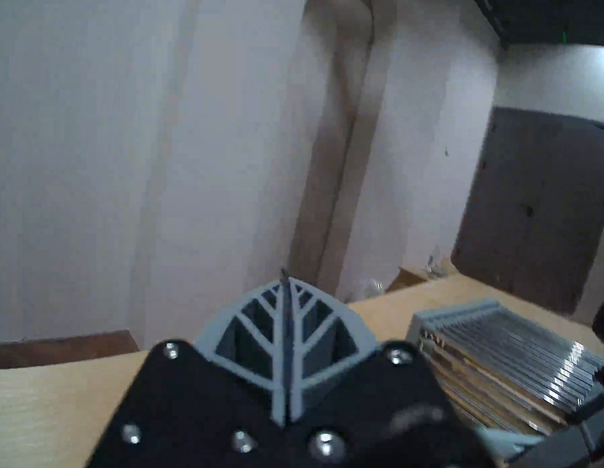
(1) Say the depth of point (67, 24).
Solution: About 94 cm
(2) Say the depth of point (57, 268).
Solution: About 122 cm
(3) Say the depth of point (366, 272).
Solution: About 252 cm
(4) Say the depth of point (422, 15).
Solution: About 203 cm
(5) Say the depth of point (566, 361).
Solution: About 36 cm
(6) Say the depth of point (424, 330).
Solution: About 38 cm
